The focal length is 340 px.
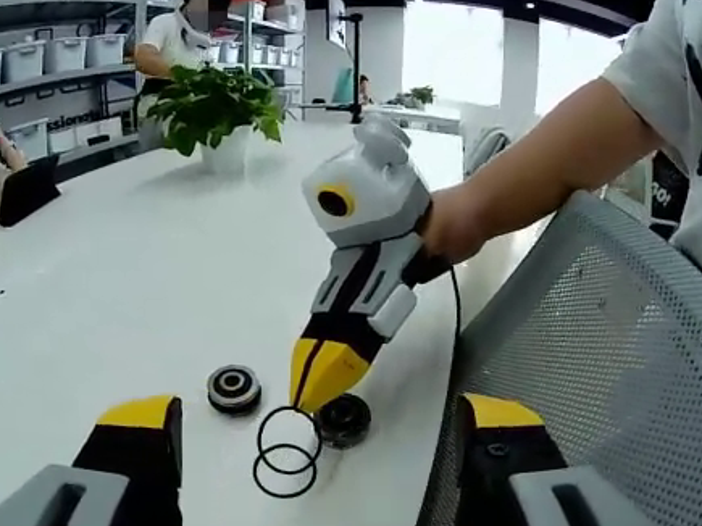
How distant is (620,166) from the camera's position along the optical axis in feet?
0.769

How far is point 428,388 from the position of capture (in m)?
0.278

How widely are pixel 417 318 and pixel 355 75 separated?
1981 mm

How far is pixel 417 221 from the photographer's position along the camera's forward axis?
9.37 inches

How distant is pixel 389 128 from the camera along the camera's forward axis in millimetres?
215

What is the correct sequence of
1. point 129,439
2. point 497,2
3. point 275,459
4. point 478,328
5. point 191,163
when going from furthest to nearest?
point 497,2
point 191,163
point 478,328
point 275,459
point 129,439

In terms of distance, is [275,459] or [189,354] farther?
[189,354]

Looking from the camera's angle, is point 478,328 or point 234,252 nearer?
point 478,328

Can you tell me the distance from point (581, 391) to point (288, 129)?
1639 mm

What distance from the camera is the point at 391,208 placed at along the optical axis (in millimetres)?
216

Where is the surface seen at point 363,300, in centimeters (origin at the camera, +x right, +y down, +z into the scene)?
(0.8, 2.4, 21.3)

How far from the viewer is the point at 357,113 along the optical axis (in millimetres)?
2078

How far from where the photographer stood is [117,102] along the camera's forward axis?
86.71 inches

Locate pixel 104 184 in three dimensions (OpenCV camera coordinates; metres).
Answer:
(-0.702, -0.216, 0.771)

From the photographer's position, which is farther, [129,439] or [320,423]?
[320,423]

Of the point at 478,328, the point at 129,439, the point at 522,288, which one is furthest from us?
the point at 478,328

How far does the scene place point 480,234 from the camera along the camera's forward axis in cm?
26.9

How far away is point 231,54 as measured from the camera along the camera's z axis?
2.975 metres

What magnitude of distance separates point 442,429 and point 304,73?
209.94 inches

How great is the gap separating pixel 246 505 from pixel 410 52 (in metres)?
5.856

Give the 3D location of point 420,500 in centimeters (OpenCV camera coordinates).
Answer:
(4.8, 16.0, 18.5)

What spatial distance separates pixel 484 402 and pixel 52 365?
1.237 ft

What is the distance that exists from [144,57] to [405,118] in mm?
2661
